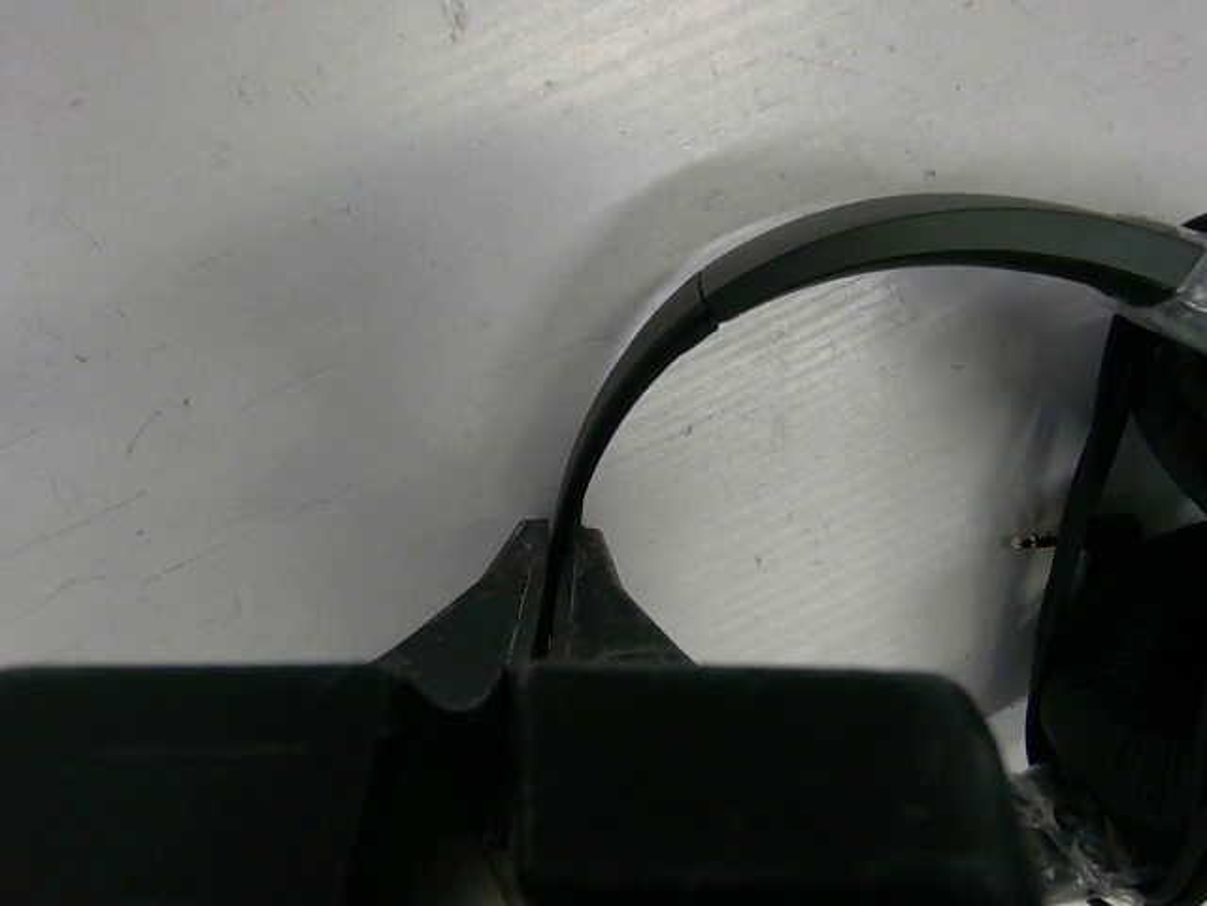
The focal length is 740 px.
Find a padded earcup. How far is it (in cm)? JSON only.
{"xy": [1121, 706], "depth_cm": 14.0}
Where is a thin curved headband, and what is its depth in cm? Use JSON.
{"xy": [1145, 263], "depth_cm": 10.2}
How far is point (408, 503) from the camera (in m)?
0.149
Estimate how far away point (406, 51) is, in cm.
12.1
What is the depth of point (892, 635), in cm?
17.2
